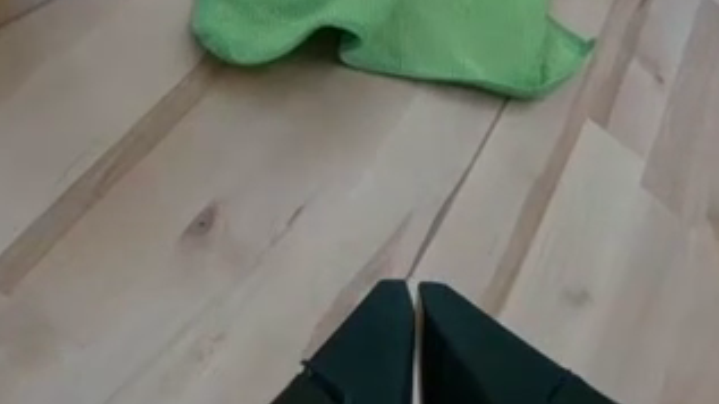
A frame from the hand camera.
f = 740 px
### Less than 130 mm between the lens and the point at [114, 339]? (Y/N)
N.

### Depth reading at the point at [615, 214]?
390 mm.

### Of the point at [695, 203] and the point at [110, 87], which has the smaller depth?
The point at [110, 87].

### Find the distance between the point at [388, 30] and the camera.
369 mm.

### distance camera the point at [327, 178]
325 mm.

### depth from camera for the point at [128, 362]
255 mm.

